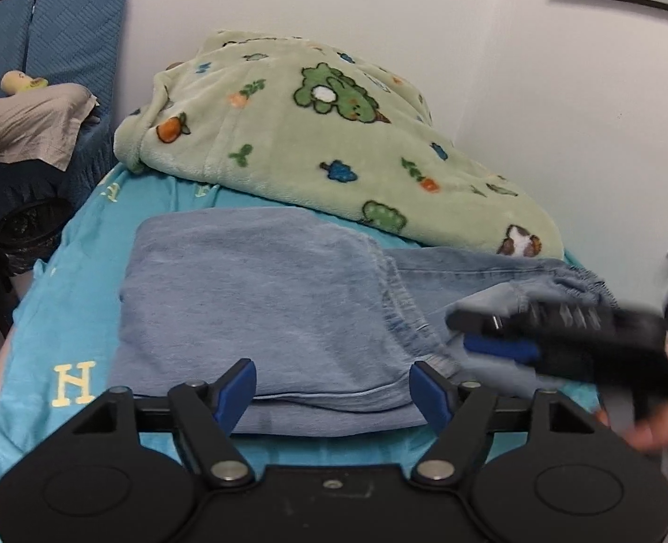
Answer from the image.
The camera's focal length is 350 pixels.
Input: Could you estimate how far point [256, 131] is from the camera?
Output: 53.6cm
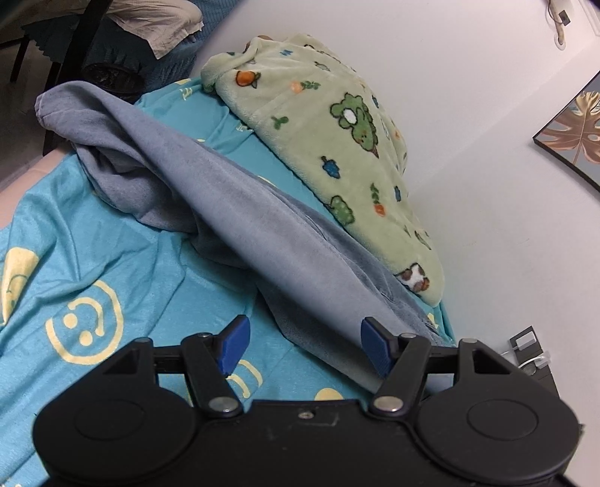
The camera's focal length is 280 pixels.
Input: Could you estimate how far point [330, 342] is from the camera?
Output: 30.8cm
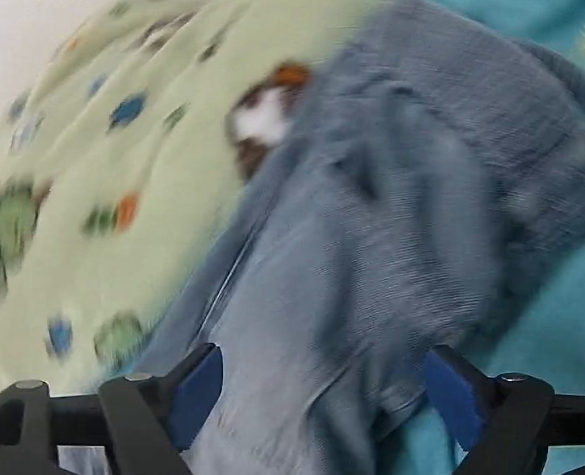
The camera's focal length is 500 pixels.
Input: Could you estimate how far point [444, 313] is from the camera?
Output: 19.1cm
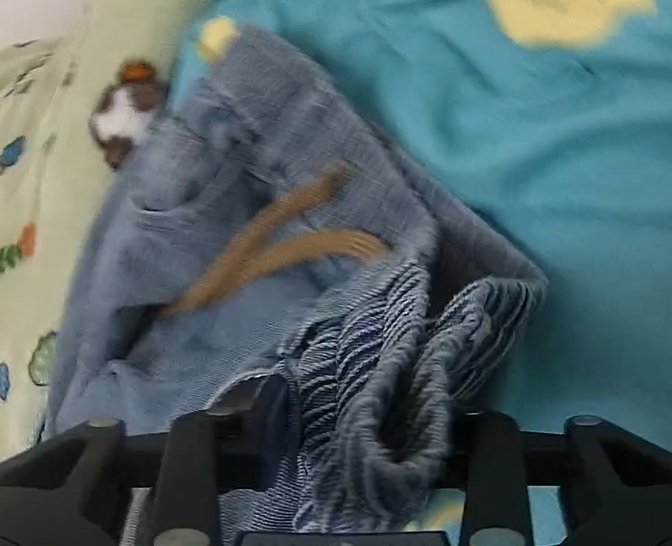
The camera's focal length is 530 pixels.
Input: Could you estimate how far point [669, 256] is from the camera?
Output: 13.7cm
